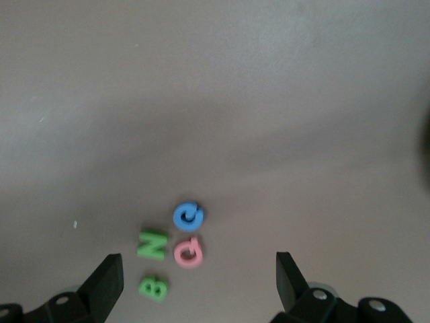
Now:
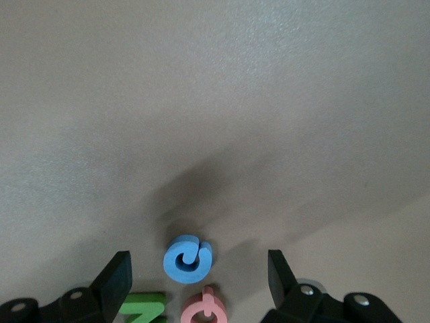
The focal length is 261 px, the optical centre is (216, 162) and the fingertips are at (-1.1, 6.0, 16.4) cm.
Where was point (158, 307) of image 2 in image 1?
[163, 239]
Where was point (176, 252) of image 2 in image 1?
[182, 209]
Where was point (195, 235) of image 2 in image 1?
[194, 202]
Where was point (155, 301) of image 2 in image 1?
[162, 235]
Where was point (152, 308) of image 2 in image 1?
[159, 239]
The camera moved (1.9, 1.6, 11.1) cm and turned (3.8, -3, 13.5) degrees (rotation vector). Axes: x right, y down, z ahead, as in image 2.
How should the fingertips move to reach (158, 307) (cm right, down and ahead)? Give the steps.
Match in image 1: (163, 239)
Lens distortion: small
Without the rotation = (163, 239) rotated by (-3.8, 3, -13.5) degrees = (198, 266)
Parallax in y = 266 - 307 = -41 px
Pixels from centre = 266 - 162 = 104 px
Depth = (focal length * move down - pixels from centre * move ahead) / parallax = (261 * 1.6 - 104 * 11.1) / (-41) = (417.6 - 1154.4) / (-41) = -736.8 / (-41) = 18.0 cm
Right of the camera ≈ -4.0 cm
Down from the camera ≈ 10.2 cm
From the fingertips = (right, down, depth) - fingertips = (-4.0, 10.2, 18.0) - (-1.1, 6.0, 16.4) = (-2.9, 4.2, 1.6) cm
Between the fingers? no
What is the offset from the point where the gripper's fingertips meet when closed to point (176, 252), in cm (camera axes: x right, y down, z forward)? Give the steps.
Match in image 1: (182, 209)
Lens distortion: small
Without the rotation = (182, 209) rotated by (-3.8, 3, -13.5) degrees = (209, 232)
Parallax in x = 209 - 176 = 33 px
Pixels from centre = 209 - 216 = -7 px
Depth = (focal length * move right - pixels from centre * move ahead) / parallax = (261 * 1.9 - (-7) * 11.1) / 33 = (495.9 - (-77.7)) / 33 = 573.6 / 33 = 17.4 cm
Right of the camera = (x - centre x) * depth / focal length = (176 - 216) * 17.4 / 261 = -2.7 cm
Down from the camera = (y - centre y) * depth / focal length = (252 - 162) * 17.4 / 261 = 6.0 cm
From the fingertips = (right, down, depth) - fingertips = (-2.7, 6.0, 17.4) - (-1.1, 6.0, 16.4) = (-1.6, 0.0, 1.0) cm
Between the fingers? maybe
